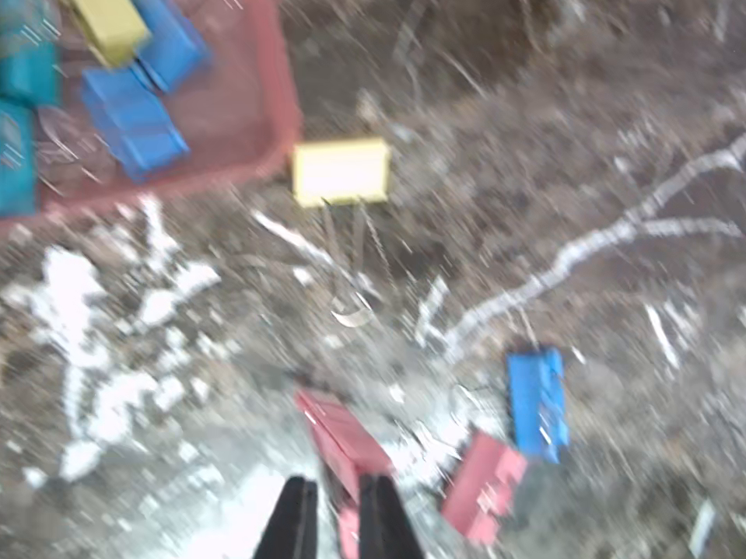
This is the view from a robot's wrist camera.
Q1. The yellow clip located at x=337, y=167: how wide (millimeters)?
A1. That'd be about 33 mm.

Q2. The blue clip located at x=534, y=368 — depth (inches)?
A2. Looks like 12.0 in.

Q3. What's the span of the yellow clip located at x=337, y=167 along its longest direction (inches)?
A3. 2.1 in or so.

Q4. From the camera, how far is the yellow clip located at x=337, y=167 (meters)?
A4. Maybe 0.285 m.

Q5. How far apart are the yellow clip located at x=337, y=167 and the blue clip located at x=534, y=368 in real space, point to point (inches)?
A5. 6.3 in or so.

